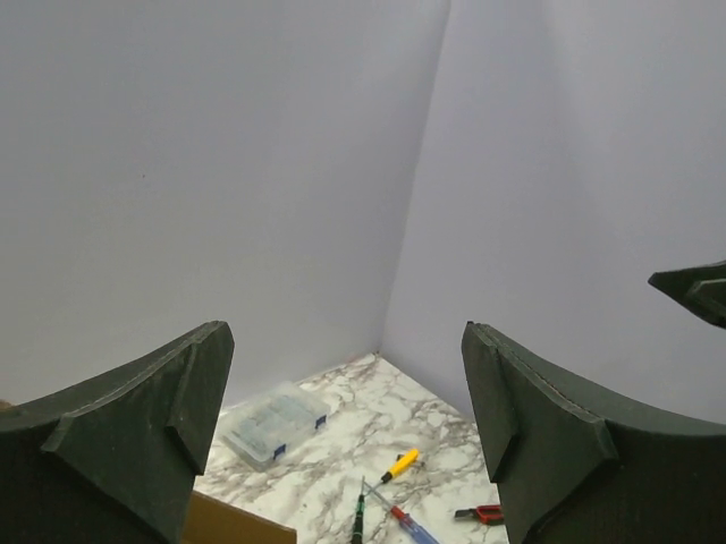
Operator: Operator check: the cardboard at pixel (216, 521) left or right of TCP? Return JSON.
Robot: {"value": "left"}
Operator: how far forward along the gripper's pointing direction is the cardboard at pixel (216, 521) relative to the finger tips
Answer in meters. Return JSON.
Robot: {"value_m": 0.021}
